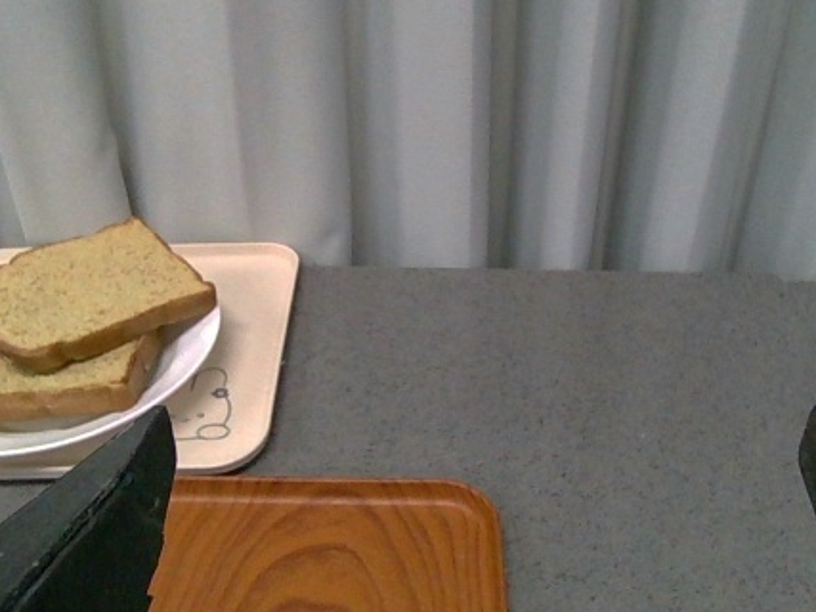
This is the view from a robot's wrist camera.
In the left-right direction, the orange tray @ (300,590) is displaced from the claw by 6.6cm left.
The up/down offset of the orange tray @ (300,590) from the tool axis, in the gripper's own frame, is 28.2cm down.
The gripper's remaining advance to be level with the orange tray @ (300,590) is 18.0cm.
